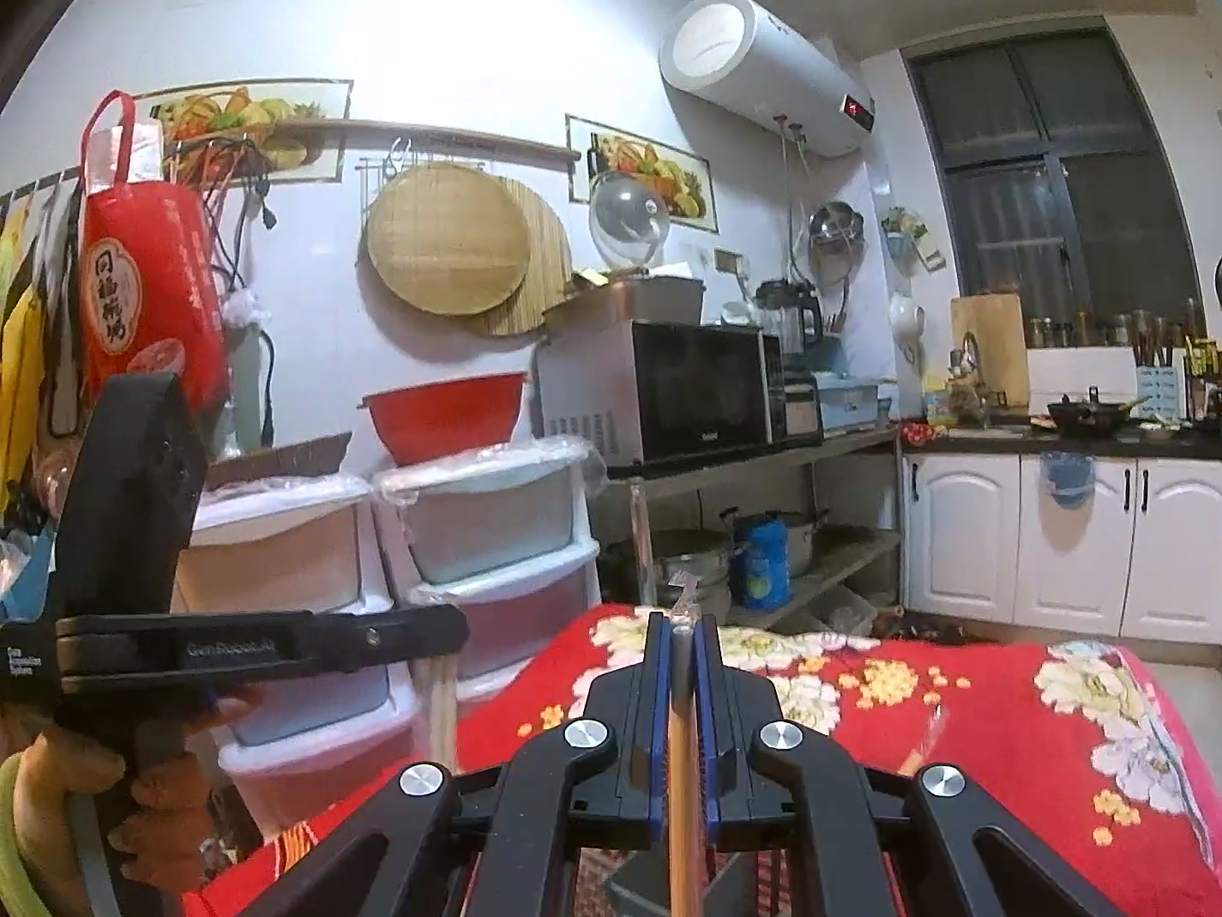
**Suppose the photo fades out column by column, beginning on the right. Is the red flowered cloth @ [1068, 732] gone before the middle of the picture?**
yes

**With the camera turning rightward, would whatever is at the centre of the current view leave the shot earlier or later than the red flowered cloth @ [1068, 732]?**
earlier

